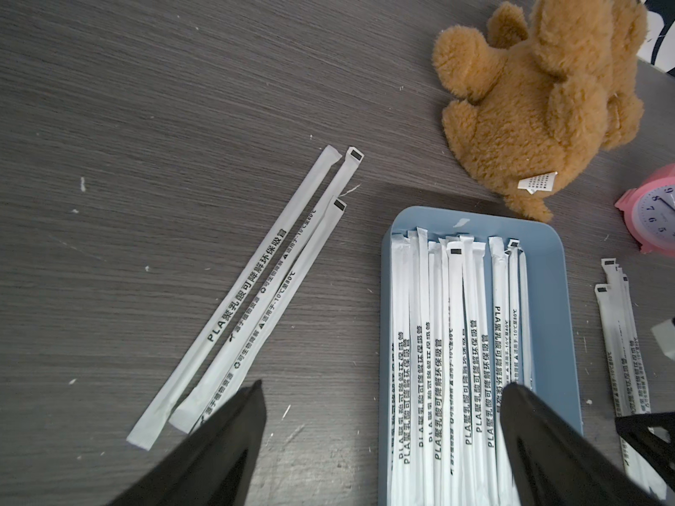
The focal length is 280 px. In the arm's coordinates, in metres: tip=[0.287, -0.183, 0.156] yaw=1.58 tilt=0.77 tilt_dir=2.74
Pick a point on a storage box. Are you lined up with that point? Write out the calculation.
Storage box: at (548, 285)
Going straight down, the gripper lands at: (312, 353)
Error right in the image ≈ 0.227 m
Error up in the image ≈ 0.053 m
Image right, in the arm's axes = (cos(yaw), sin(yaw)) = (cos(1.58), sin(1.58)) = (-0.009, 1.000)
Image up, in the arm's axes = (-sin(yaw), cos(yaw)) = (-1.000, -0.009)
Move = error right × image right + error up × image up = 0.227 × (-0.009, 1.000) + 0.053 × (-1.000, -0.009) = (-0.055, 0.227) m
Goal = tip + move = (0.287, -0.183) + (-0.055, 0.227) = (0.232, 0.044) m
Distance to move = √((-0.055)² + 0.227²) = 0.234 m
Lined up (within 0.02 m)? 0.234 ≥ 0.02, so no
